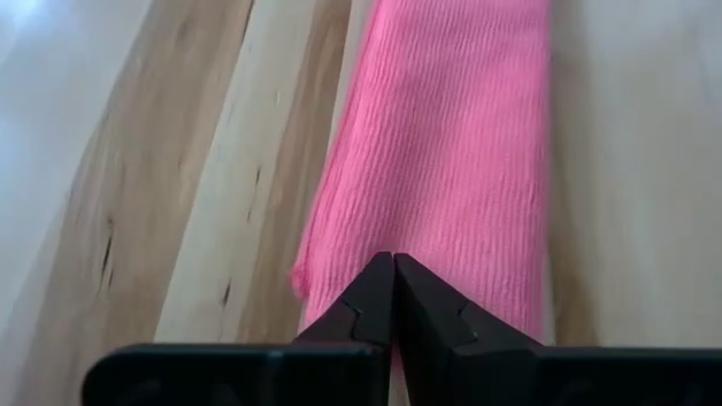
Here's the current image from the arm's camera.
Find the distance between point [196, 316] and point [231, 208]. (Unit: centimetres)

Around 3.9 cm.

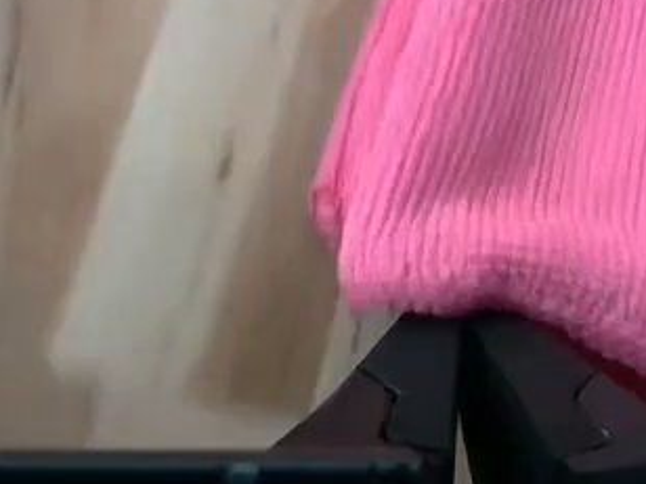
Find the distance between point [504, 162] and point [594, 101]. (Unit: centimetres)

Around 2.0 cm.

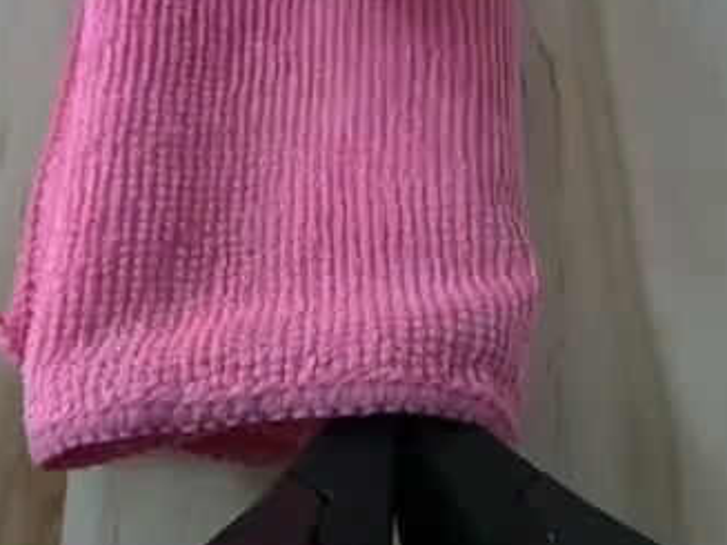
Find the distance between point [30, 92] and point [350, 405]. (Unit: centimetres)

Around 8.8 cm.

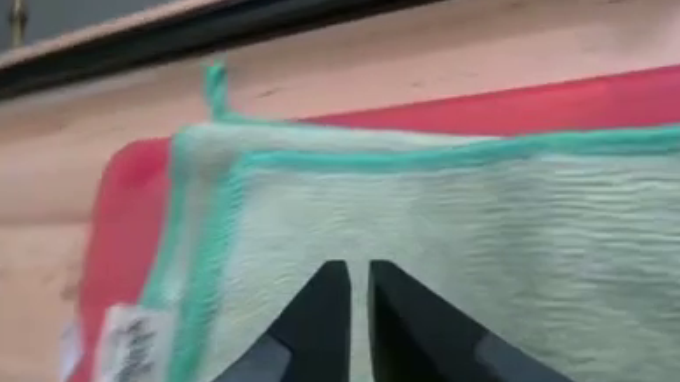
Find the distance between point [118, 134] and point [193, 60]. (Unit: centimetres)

Around 6.6 cm.

